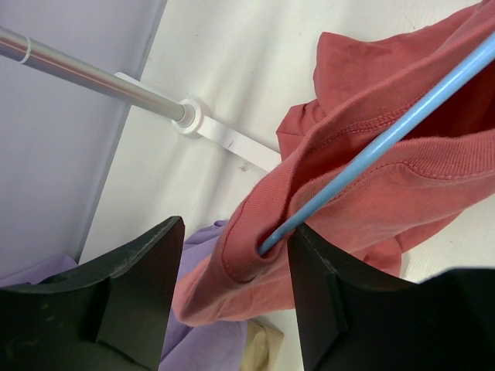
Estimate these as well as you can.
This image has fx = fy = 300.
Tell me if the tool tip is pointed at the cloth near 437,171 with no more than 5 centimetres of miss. No.
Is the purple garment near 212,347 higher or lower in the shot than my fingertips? Lower.
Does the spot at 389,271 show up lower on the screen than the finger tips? Yes.
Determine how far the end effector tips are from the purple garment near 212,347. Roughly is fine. 21 centimetres.
